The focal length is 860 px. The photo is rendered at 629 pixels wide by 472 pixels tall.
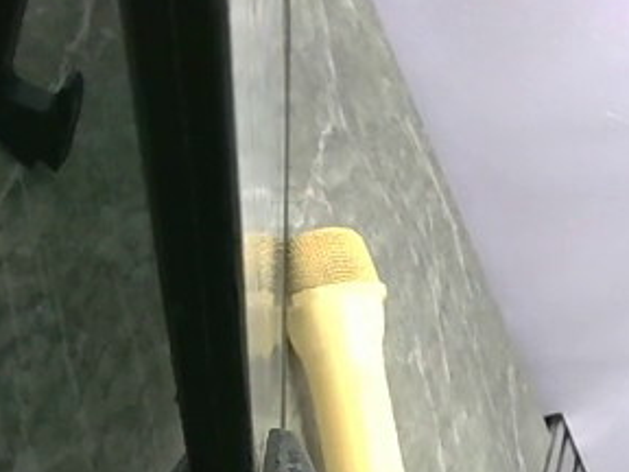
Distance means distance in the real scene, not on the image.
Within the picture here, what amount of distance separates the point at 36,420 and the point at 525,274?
23.28 inches

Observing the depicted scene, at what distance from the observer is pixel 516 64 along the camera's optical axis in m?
0.732

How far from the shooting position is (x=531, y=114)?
0.737 meters

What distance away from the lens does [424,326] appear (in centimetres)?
56.5

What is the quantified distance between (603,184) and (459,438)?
29.1 cm

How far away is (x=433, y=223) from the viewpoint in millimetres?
659

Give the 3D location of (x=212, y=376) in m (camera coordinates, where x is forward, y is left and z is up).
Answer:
(0.063, 0.008, -0.011)

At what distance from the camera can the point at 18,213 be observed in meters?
0.271

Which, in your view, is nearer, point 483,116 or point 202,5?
point 202,5

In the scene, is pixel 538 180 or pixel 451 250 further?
pixel 538 180

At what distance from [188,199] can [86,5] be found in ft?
1.050

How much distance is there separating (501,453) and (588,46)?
1.095ft

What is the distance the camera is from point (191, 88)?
0.049 m

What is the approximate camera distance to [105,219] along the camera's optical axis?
0.310 m

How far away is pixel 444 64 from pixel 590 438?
36.7 cm

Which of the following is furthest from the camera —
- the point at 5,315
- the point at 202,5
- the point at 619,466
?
the point at 619,466

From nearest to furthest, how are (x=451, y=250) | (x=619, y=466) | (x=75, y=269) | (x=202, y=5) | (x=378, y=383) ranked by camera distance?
(x=202, y=5) < (x=75, y=269) < (x=378, y=383) < (x=451, y=250) < (x=619, y=466)

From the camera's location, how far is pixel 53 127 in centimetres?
27.2

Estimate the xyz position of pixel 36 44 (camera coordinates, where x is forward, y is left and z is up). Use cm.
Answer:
(31.2, 9.9, 6.7)

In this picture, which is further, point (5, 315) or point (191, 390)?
point (5, 315)

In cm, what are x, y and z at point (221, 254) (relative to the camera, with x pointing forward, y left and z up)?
(5.7, 0.6, -0.1)

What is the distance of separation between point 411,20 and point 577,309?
28.9cm

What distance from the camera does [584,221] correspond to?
29.32 inches
